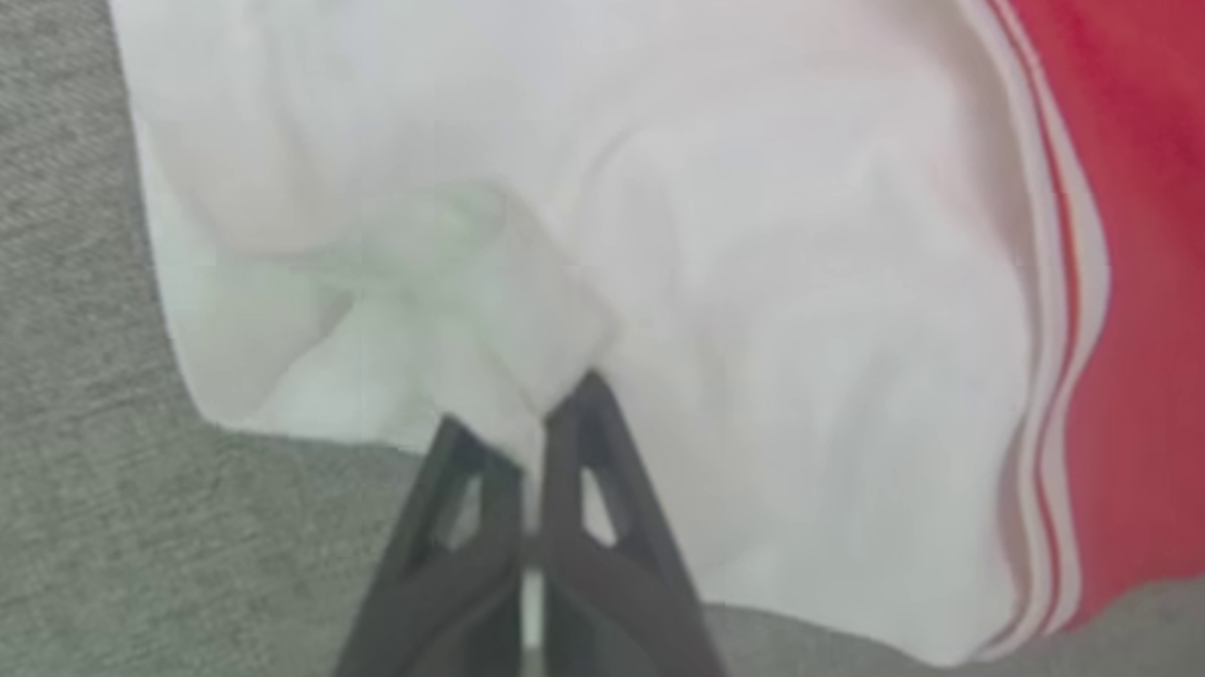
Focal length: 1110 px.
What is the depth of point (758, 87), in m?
0.135
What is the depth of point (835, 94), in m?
0.136
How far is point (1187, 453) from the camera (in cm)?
14.8
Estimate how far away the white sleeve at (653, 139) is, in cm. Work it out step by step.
Physical size ≈ 10.4 cm
Edges: (151, 226), (991, 81)
Size in pixels = √((991 − 151)² + (226 − 81)²) = 852 px
Depth = focal length × physical size ÷ size in pixels = 1110 × 10.4 ÷ 852 = 13.5 cm
